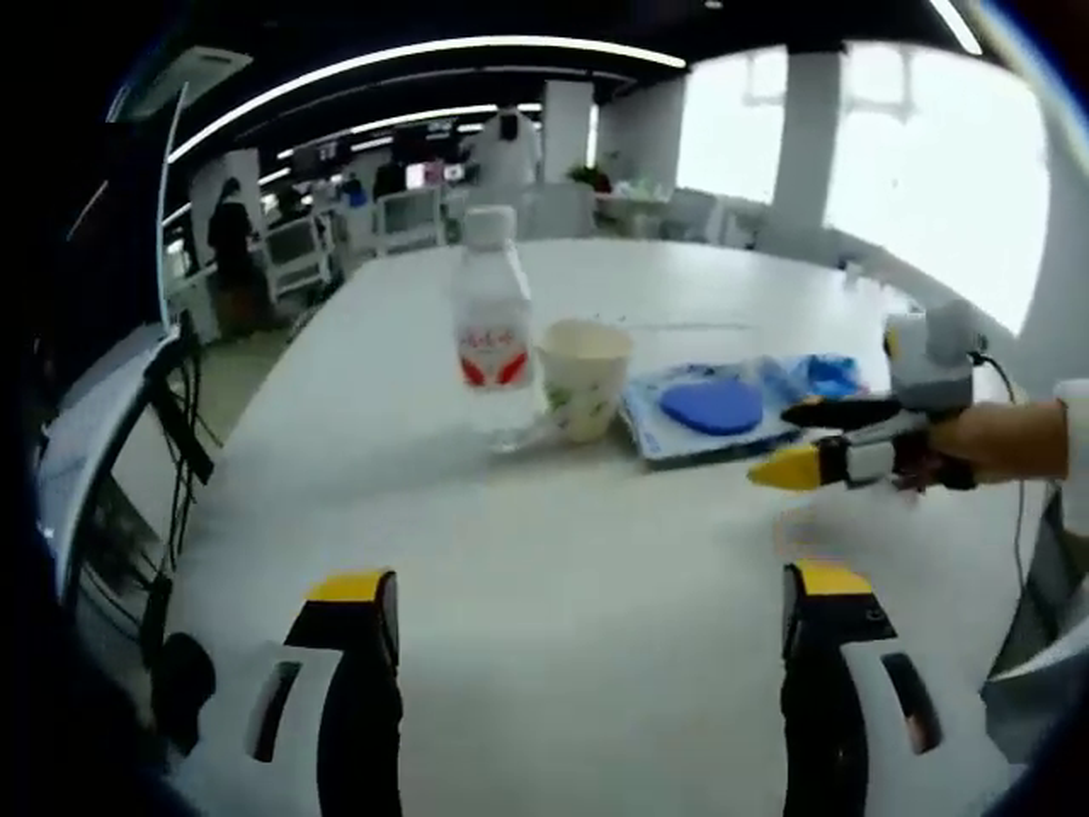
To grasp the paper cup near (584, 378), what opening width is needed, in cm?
5.6 cm.

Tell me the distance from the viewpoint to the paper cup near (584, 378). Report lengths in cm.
24.7 cm.

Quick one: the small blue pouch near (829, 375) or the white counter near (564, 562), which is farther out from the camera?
The small blue pouch.

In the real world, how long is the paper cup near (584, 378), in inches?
3.6 in.

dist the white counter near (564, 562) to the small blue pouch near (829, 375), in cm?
39.2 cm.

